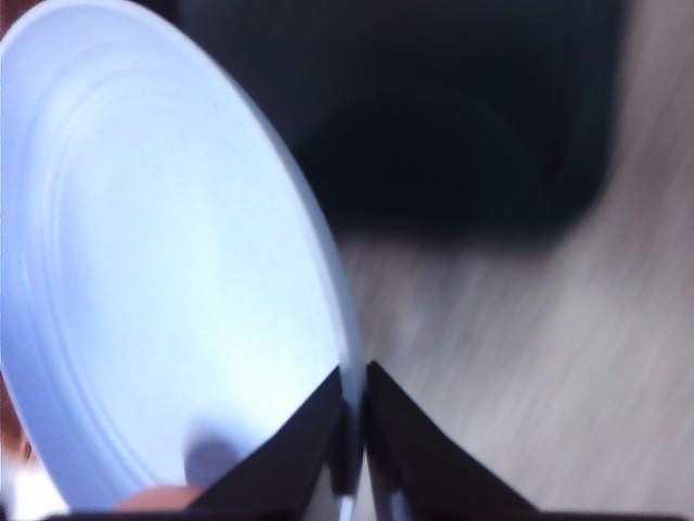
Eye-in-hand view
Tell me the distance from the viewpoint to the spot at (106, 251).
Close to 7.3 in.
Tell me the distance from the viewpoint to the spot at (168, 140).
Close to 5.7 in.
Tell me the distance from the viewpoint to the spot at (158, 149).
Close to 5.9 in.
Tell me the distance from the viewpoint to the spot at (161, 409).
Close to 7.2 in.
